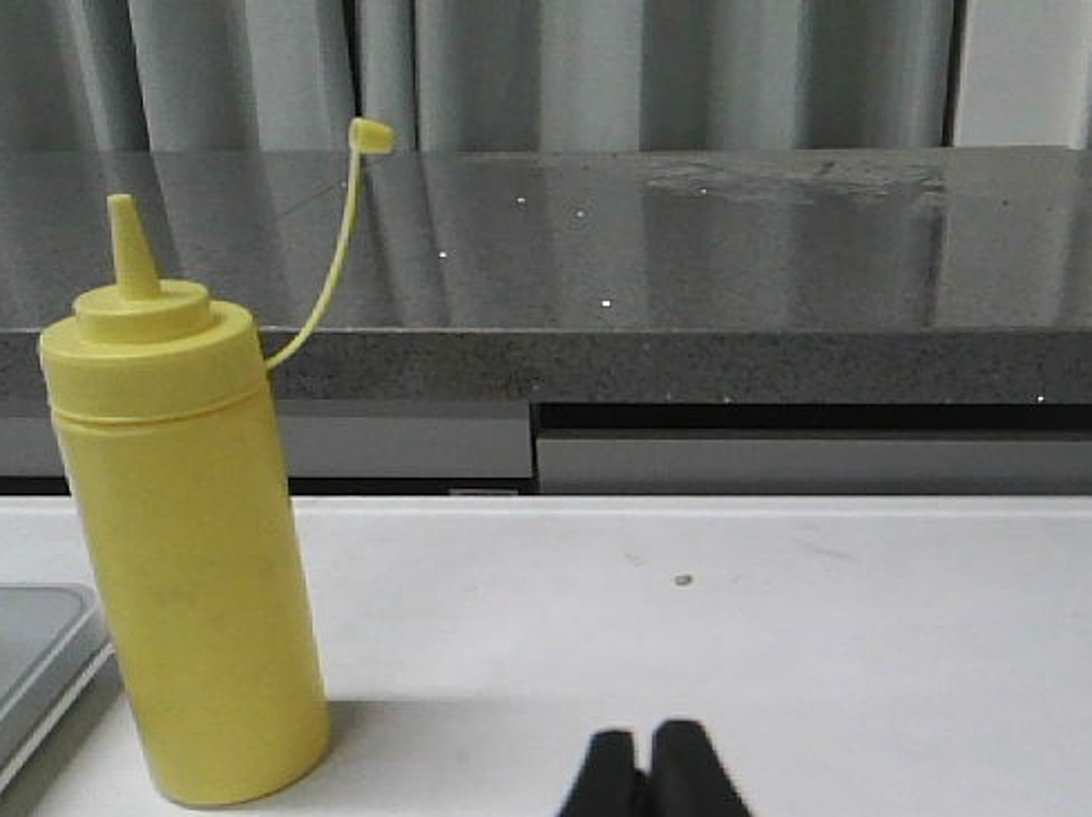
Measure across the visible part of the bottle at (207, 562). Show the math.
Physical size ≈ 19.2 cm
Opposite edges: (137, 211), (254, 795)
Apparent size = √((254 - 137)² + (795 - 211)²) = 596 px
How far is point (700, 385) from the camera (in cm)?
56.3
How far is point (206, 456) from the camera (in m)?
0.324
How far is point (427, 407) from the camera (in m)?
0.594
